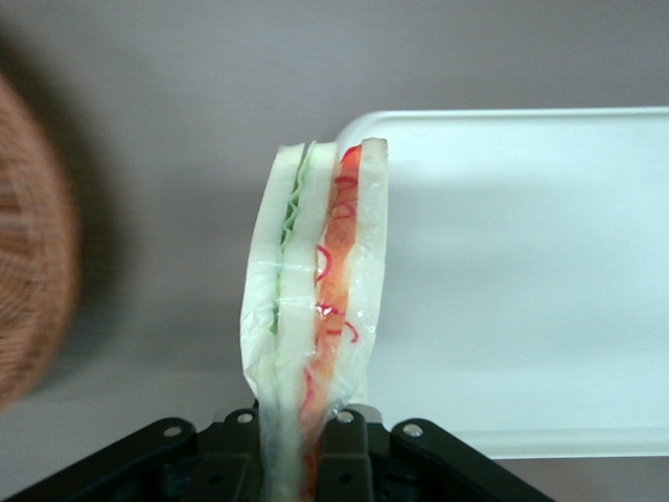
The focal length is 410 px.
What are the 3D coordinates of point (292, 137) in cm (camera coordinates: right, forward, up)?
(-2.9, 26.0, 7.6)

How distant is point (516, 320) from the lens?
0.980ft

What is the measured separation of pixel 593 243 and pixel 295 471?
0.265 m

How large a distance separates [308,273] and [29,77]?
0.796 feet

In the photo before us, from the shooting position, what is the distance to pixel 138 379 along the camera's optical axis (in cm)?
31.4

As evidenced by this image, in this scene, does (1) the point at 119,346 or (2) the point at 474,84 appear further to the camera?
(1) the point at 119,346

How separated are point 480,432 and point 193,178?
29.5 cm

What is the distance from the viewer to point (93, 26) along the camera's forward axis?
0.783ft

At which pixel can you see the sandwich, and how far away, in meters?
(314, 303), 0.124 meters

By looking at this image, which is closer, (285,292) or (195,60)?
(285,292)

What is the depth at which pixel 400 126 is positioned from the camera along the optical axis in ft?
0.842

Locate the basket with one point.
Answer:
[31, 272]

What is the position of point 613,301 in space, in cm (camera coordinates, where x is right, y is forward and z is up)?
(20.1, 29.4, -3.3)

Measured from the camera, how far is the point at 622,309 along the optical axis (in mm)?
296

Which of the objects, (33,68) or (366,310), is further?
(33,68)

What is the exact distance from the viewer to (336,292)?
0.126 m

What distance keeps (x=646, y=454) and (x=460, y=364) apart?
0.603 ft

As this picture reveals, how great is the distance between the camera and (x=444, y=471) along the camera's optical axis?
0.094 m

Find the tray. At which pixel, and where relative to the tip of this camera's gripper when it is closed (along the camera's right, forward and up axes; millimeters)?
(522, 272), offset (143, 124, 41)

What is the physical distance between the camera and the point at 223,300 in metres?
0.294
